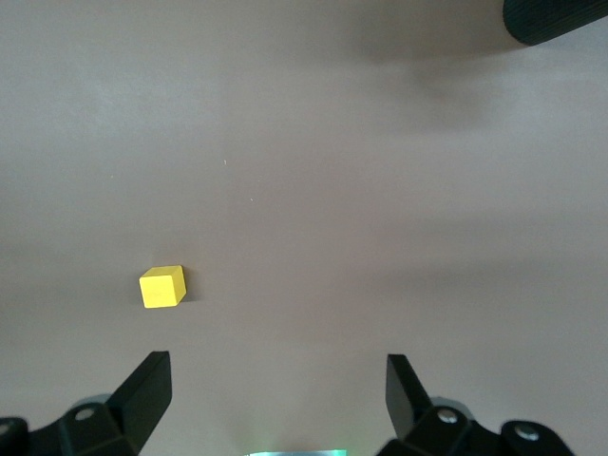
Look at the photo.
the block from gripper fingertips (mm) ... 425
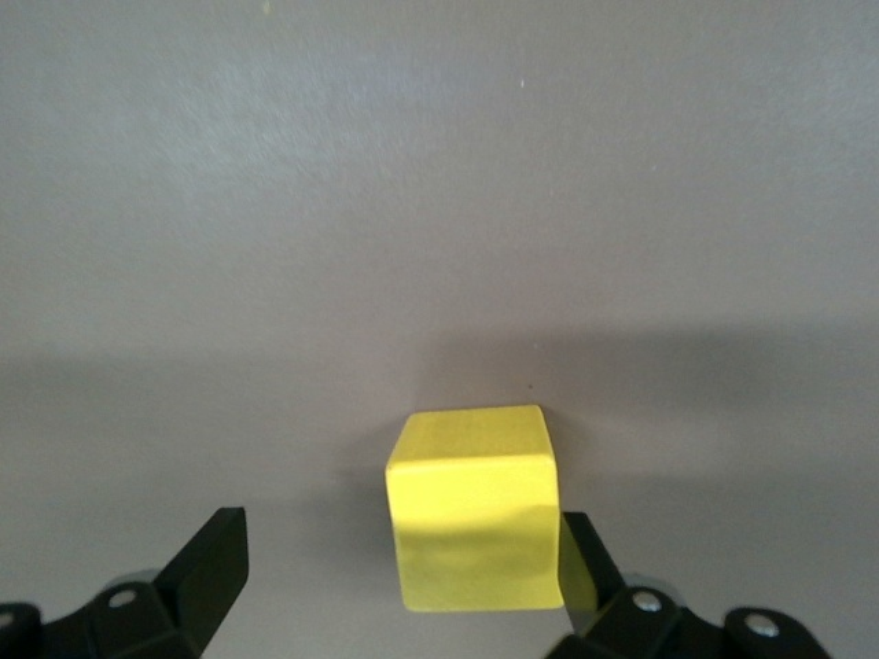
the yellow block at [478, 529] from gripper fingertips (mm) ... 26
